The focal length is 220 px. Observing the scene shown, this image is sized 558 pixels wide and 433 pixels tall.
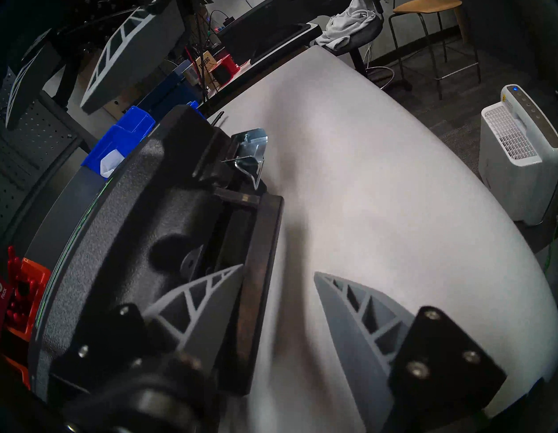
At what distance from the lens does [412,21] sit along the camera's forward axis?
5.161 feet

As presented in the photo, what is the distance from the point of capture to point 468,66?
1.318 meters

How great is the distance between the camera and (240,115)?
448 millimetres

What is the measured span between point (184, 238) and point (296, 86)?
0.368 meters

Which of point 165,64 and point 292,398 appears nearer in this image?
point 292,398

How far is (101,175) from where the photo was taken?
1.490ft

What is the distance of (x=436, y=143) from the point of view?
0.527 ft

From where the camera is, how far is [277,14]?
0.590 metres

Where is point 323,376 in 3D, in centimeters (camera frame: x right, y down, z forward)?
(2.6, 9.2, 11.5)

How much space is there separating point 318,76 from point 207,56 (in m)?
0.605

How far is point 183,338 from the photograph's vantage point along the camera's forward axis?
0.063 metres

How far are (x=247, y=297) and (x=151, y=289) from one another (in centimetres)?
5.2

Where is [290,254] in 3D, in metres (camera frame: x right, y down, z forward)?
(0.010, 0.031, 0.177)

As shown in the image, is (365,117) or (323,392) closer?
(323,392)

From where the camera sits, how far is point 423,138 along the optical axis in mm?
170

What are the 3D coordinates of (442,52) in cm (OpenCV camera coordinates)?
(152.2, -153.4, 158.3)

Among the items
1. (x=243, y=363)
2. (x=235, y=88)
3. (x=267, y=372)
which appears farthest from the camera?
(x=235, y=88)

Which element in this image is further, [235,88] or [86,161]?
[235,88]

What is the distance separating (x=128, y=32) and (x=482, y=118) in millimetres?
1097

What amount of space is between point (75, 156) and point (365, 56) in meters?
2.373

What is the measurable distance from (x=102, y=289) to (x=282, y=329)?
0.367 feet

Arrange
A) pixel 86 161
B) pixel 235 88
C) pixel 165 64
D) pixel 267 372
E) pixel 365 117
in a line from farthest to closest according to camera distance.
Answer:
pixel 165 64 > pixel 235 88 > pixel 86 161 > pixel 365 117 > pixel 267 372

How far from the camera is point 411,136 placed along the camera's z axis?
0.178 metres
